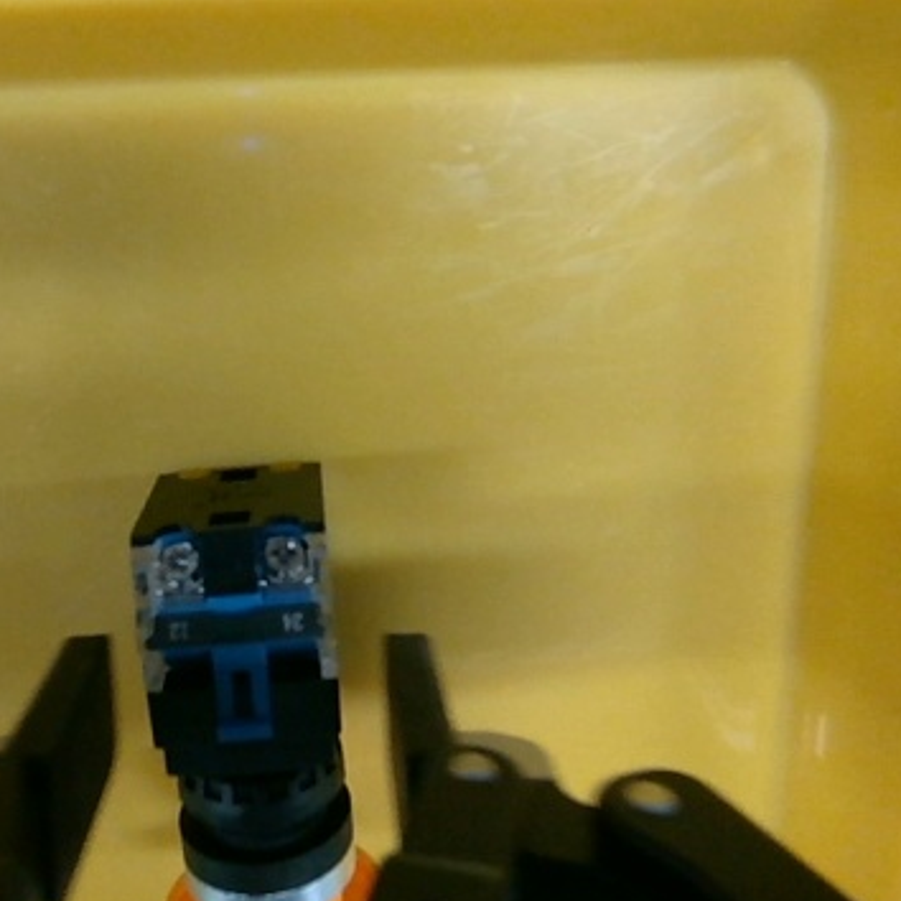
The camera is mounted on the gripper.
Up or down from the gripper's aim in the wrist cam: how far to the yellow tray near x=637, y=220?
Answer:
0.08 metres up.
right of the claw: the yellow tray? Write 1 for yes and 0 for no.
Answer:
1
